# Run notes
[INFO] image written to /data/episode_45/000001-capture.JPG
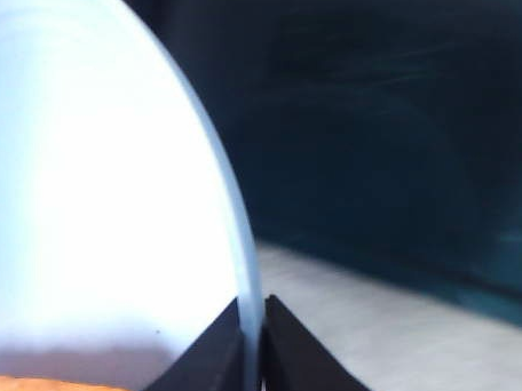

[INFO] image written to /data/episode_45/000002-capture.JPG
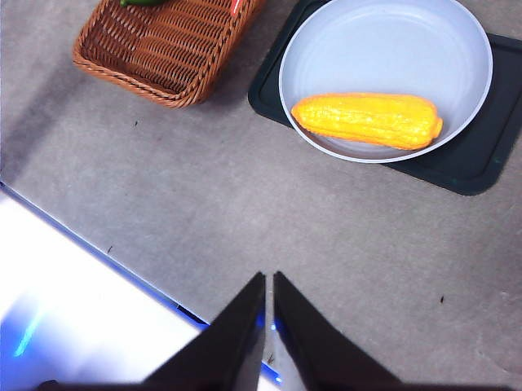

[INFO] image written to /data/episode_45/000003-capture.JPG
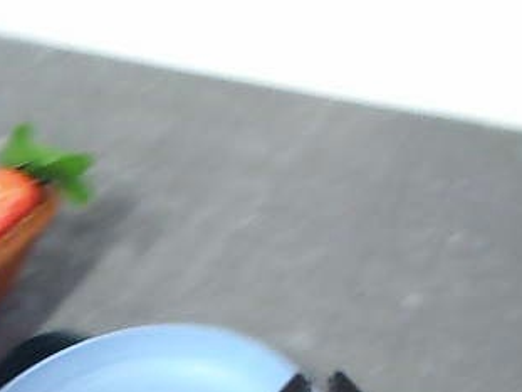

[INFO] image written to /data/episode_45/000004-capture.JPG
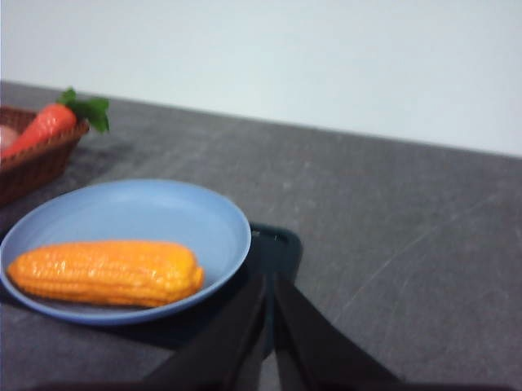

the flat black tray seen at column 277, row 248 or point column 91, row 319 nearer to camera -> point column 91, row 319
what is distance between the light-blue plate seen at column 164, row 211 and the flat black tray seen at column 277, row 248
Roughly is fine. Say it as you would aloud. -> thirteen centimetres
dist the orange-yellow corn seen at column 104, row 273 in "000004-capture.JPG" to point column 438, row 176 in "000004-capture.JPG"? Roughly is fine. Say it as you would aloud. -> forty-nine centimetres
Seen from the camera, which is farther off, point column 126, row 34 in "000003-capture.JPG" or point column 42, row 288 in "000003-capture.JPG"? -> point column 126, row 34 in "000003-capture.JPG"
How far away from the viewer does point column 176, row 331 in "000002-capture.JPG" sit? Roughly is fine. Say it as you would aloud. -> thirty-seven centimetres
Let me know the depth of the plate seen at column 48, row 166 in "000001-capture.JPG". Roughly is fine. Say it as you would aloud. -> seventeen centimetres
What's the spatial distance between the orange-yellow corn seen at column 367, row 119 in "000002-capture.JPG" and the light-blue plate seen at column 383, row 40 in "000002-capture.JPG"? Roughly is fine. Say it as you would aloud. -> twelve centimetres
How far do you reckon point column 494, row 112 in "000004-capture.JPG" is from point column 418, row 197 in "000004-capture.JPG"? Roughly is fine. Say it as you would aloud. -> twenty-nine centimetres
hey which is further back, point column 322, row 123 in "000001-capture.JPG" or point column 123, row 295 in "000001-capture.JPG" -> point column 322, row 123 in "000001-capture.JPG"
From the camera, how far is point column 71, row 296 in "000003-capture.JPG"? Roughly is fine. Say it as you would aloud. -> fifty-five centimetres
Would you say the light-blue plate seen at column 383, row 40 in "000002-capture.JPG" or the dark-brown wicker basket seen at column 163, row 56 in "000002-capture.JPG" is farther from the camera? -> the dark-brown wicker basket
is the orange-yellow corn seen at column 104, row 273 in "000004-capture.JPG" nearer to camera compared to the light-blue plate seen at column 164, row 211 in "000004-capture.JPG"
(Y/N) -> Y
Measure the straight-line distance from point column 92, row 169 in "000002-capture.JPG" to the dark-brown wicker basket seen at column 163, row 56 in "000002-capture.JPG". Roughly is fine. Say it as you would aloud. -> seventeen centimetres
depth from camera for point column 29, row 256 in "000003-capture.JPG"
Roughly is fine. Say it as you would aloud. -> fifty-nine centimetres
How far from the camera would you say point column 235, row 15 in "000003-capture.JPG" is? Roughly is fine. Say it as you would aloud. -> seventy-nine centimetres
